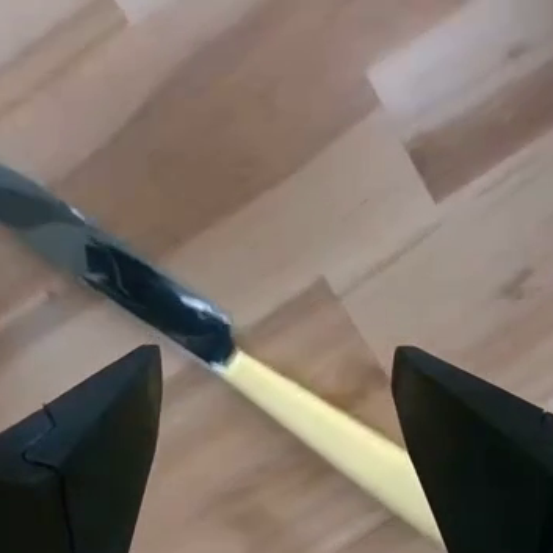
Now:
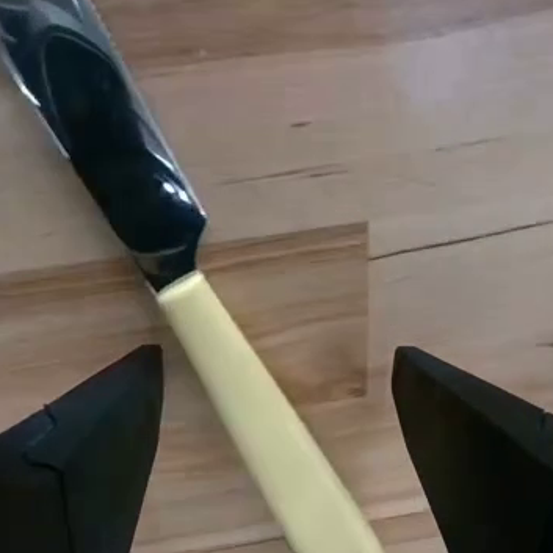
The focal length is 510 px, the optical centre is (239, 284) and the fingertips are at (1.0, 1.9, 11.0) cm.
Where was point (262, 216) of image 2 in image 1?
[262, 302]
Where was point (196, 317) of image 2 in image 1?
[253, 381]
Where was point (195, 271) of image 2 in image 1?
[236, 352]
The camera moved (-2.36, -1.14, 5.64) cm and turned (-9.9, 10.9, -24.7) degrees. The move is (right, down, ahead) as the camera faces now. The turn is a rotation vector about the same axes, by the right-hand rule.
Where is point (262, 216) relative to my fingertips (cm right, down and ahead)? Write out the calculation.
Match in image 1: (262, 302)
Lens distortion: small
With the camera's turn undone = (262, 302) rotated by (9.9, -10.9, 24.7) degrees = (176, 203)
Disparity in x = 176 - 262 = -86 px
Pixels from centre = 176 - 239 = -63 px
Depth = (focal length * move right - pixels from centre * move ahead) / disparity = (510 * (-2.36) - (-63) * 5.64) / (-86) = (-1203.6 - (-355.32)) / (-86) = -848.28 / (-86) = 9.9 cm
Right of the camera = (x - centre x) * depth / focal length = (262 - 239) * 9.9 / 510 = 0.4 cm
Down from the camera = (y - centre y) * depth / focal length = (216 - 284) * 9.9 / 510 = -1.3 cm
From the fingertips = (right, down, depth) - fingertips = (0.4, -1.3, 9.9) - (1.0, 1.9, 11.0) = (-0.6, -3.2, -1.1) cm
Would closing now pinch that exact spot? no
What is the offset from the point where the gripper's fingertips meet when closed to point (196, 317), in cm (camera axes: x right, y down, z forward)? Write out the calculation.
Match in image 1: (253, 381)
Lens distortion: small
With the camera's turn undone = (253, 381) rotated by (9.9, -10.9, 24.7) degrees = (135, 271)
Disparity in x = 135 - 196 = -61 px
Pixels from centre = 135 - 239 = -104 px
Depth = (focal length * move right - pixels from centre * move ahead) / disparity = (510 * (-2.36) - (-104) * 5.64) / (-61) = (-1203.6 - (-586.56)) / (-61) = -617.04 / (-61) = 10.1 cm
Right of the camera = (x - centre x) * depth / focal length = (196 - 239) * 10.1 / 510 = -0.9 cm
Down from the camera = (y - centre y) * depth / focal length = (317 - 284) * 10.1 / 510 = 0.7 cm
From the fingertips = (right, down, depth) - fingertips = (-0.9, 0.7, 10.1) - (1.0, 1.9, 11.0) = (-1.9, -1.2, -0.9) cm
Would closing now pinch that exact spot? maybe
